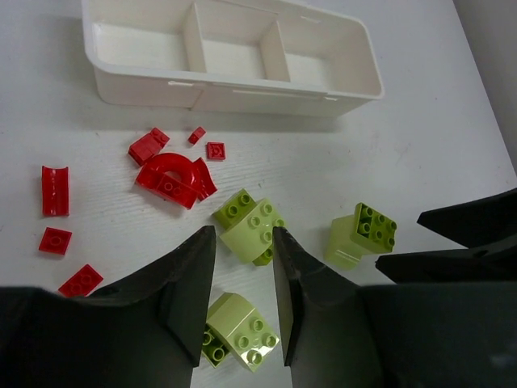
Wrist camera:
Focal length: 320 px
* **end effector approach offset of the green brick seen at (239, 205):** 0.085 m
* **the green brick seen at (239, 205) lateral offset from the jaws:** left by 0.012 m
* **the lime green lego seen at (234, 321) lateral displacement from the jaws:** left by 0.013 m
